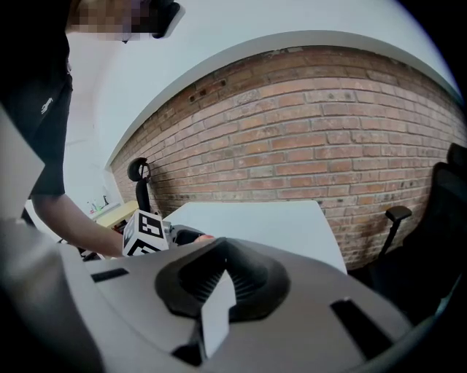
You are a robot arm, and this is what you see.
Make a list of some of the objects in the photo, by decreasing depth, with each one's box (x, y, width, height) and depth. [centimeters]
1. black office chair: [127, 157, 24, 56]; 58.8 cm
2. black and white marker cube: [123, 210, 46, 46]; 14.8 cm

